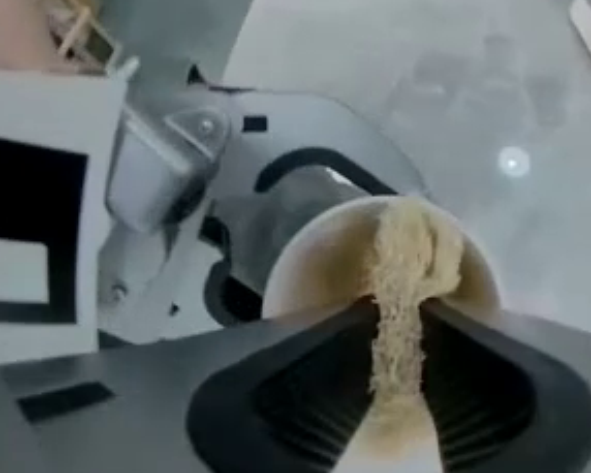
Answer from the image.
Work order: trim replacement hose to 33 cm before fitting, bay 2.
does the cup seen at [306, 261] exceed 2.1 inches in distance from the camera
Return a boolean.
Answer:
true
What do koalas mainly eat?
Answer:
Koalas mainly eat eucalyptus leaves.
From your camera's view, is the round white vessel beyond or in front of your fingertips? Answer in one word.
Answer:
Beyond
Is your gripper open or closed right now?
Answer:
closed on an object
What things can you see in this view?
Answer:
gripper fingers, tan fibrous object, round white vessel, black-and-white marker, grey metal parts
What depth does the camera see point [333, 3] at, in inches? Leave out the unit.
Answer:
9.7
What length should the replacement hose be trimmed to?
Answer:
33 cm
